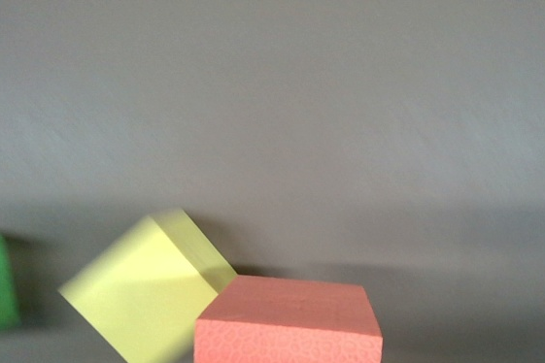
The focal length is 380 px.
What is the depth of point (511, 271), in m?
0.266
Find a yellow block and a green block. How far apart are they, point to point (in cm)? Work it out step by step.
Yellow block: at (145, 291), depth ≈ 19.5 cm
Green block: at (9, 308), depth ≈ 24.7 cm
Gap across the image ≈ 11.5 cm
Depth gap = 24.7 − 19.5 = 5.2 cm
Distance = √(gap across the image² + depth gap²) = √(11.5² + 5.2²) = 12.6 cm
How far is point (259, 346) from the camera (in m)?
0.118
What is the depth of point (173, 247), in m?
0.193
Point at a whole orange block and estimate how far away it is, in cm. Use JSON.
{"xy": [287, 361], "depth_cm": 11.9}
